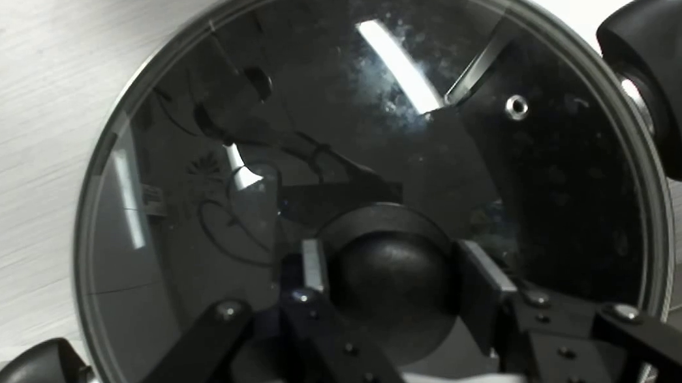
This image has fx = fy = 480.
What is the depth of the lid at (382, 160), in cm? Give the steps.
True size ≈ 23.1 cm
Endpoints: (80, 210), (637, 119)
Apparent size = sqrt((637 - 80)^2 + (210 - 119)^2) = 564 px
Distance = focal length * true size / apparent size = 480 * 23.1 / 564 = 19.7 cm
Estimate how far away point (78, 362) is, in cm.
22.5
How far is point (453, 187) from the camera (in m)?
0.201
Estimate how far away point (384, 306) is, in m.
0.157
